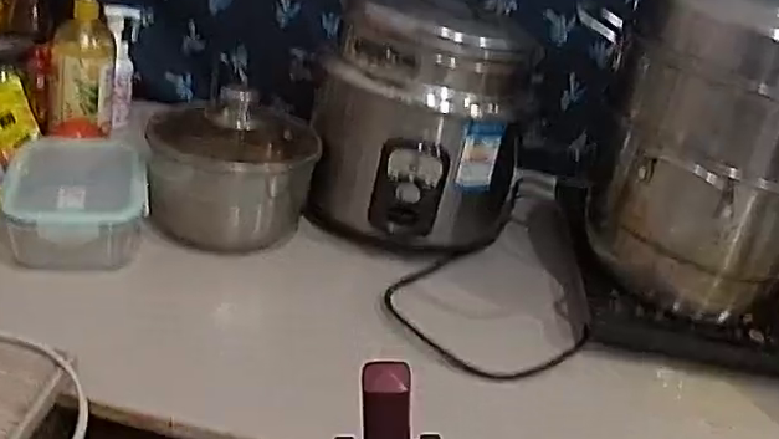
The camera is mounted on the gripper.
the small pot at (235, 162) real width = 7 in
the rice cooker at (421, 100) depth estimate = 30 in
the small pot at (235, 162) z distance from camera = 29 in
